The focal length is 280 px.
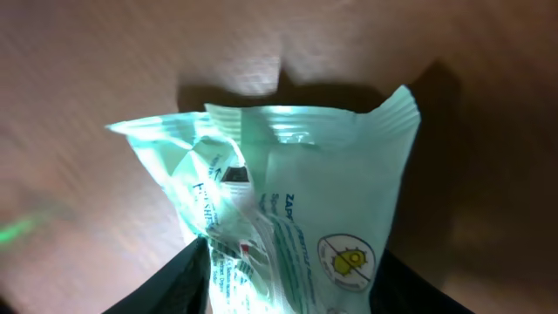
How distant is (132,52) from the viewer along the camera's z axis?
97mm

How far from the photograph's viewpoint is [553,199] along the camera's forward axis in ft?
0.240

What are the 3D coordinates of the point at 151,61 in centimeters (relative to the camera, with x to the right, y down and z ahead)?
(-4.3, -3.2, 9.6)

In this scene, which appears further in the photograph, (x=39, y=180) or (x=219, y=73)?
(x=39, y=180)

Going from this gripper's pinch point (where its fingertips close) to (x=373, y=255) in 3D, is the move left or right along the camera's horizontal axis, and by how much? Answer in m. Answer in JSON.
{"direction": "right", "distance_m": 0.023}

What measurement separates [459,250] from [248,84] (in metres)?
0.084

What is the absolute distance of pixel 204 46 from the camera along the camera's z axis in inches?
3.44

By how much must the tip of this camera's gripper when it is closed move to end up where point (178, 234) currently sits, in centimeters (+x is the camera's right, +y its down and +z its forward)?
(-4.4, 0.0, 3.2)

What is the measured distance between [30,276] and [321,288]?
229 millimetres

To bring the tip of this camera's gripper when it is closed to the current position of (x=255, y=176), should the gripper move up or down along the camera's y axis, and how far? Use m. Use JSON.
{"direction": "up", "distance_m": 0.029}

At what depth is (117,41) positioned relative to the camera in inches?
3.82

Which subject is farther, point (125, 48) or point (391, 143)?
point (125, 48)

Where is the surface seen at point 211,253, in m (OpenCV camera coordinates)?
(-0.020, 0.030, 0.086)

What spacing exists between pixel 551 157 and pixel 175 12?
110 millimetres

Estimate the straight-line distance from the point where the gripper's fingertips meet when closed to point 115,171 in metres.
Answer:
0.081

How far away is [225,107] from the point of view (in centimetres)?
8.5

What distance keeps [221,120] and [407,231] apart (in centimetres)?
6.8

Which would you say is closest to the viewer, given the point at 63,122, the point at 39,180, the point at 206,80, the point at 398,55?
the point at 398,55

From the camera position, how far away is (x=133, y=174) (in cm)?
12.1

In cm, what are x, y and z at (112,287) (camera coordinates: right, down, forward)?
(-9.7, 7.8, 16.6)

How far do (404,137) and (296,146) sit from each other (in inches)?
1.14

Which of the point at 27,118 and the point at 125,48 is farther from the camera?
the point at 27,118

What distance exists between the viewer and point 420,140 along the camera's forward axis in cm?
7.8

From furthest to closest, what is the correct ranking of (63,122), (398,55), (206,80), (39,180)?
(39,180) → (63,122) → (206,80) → (398,55)

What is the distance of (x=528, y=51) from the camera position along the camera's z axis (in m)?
0.063

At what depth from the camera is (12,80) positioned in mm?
122

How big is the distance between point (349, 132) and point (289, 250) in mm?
35
